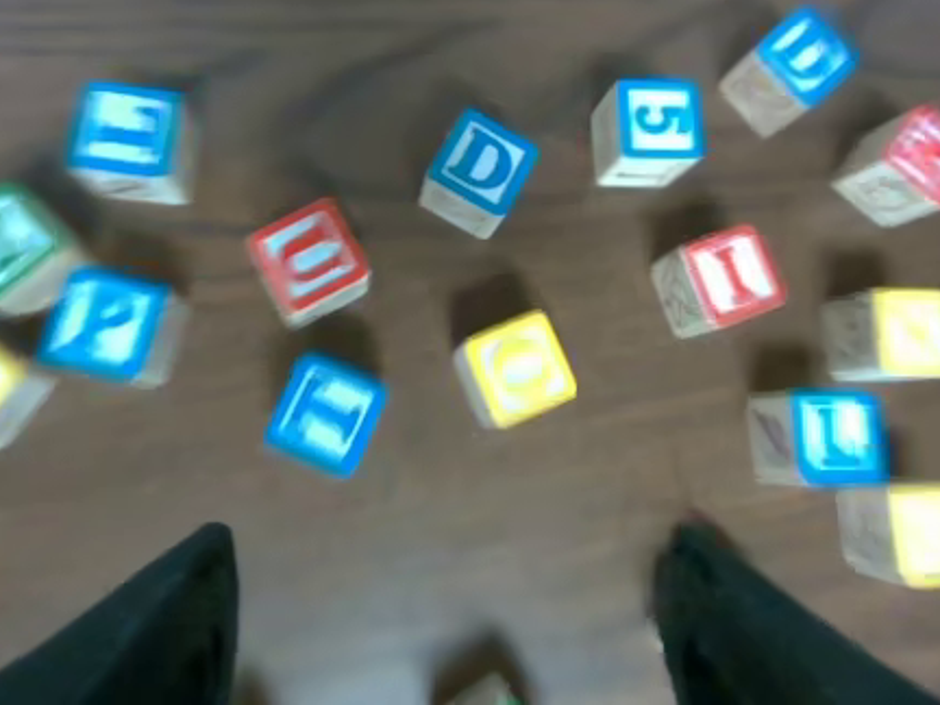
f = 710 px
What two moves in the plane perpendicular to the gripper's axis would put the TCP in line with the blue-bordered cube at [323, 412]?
3.7 cm to the left, 5.3 cm down
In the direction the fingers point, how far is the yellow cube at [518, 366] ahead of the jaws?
13.1 cm
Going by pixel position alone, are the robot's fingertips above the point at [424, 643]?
Yes
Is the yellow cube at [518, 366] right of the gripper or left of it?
Right
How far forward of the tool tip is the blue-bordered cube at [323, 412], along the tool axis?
11.4 cm
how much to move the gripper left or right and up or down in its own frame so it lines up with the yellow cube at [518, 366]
2.6 cm to the right, 4.5 cm down
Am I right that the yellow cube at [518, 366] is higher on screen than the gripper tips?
Yes
